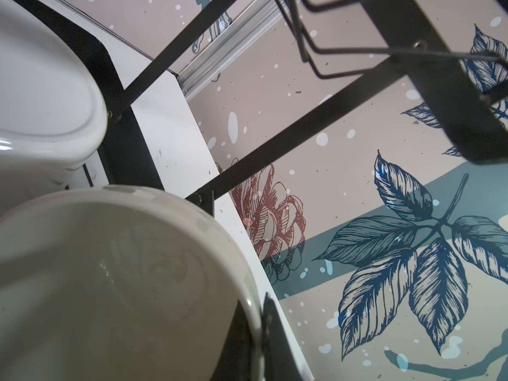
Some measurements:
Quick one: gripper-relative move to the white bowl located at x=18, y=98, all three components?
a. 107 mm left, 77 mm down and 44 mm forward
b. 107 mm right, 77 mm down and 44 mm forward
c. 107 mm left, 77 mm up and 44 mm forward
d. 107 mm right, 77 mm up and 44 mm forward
c
